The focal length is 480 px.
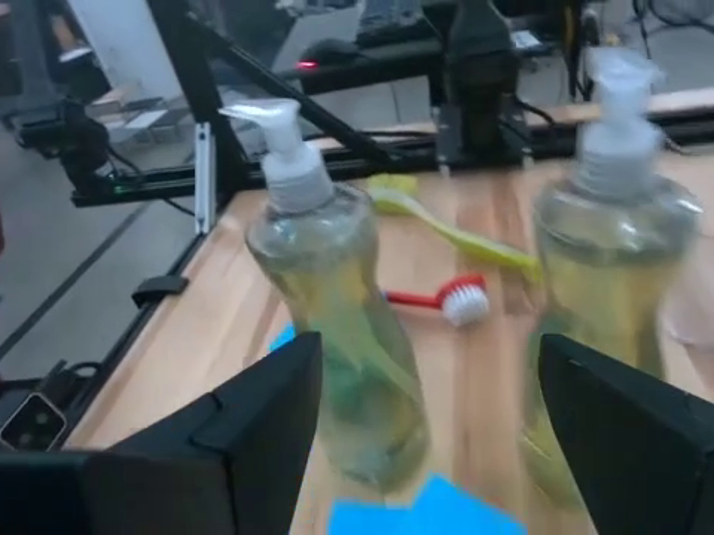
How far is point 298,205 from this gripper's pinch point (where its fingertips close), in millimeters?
124

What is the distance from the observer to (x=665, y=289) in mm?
184

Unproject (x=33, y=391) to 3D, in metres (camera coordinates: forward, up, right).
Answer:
(0.391, -0.098, -0.255)

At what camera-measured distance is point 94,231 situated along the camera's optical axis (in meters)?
2.766

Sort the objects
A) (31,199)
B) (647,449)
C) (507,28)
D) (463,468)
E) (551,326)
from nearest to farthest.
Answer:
(647,449) → (551,326) → (463,468) → (507,28) → (31,199)

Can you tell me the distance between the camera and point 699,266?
0.417 m

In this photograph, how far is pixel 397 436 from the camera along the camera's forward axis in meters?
0.301

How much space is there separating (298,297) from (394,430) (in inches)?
4.71

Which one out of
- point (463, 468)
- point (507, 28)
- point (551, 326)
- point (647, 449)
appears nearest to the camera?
point (647, 449)

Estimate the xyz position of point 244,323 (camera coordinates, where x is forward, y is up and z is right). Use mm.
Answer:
(488, -56, -111)

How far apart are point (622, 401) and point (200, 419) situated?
0.206 feet

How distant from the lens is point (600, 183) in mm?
174

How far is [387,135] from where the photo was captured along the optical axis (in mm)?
742

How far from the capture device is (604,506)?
0.256ft

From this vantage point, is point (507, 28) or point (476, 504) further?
point (507, 28)

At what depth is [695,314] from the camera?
376mm

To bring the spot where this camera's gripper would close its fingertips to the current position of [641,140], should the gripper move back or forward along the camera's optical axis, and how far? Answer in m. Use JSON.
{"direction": "forward", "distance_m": 0.056}

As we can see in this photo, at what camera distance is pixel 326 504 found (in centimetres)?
31.3

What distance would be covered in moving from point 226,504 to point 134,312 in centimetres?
54.2

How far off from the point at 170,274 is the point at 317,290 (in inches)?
16.21

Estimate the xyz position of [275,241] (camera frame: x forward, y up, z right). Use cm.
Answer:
(21.6, 1.2, -3.6)

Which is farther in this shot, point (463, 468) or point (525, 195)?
point (525, 195)

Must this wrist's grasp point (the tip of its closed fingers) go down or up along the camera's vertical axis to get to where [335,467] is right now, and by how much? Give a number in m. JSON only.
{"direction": "down", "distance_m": 0.117}

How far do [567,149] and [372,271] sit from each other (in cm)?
49.5

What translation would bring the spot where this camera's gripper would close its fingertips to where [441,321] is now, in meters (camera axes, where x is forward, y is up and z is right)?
(0.321, -0.030, 0.059)

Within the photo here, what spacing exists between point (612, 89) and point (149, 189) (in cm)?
73.3

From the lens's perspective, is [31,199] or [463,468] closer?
[463,468]
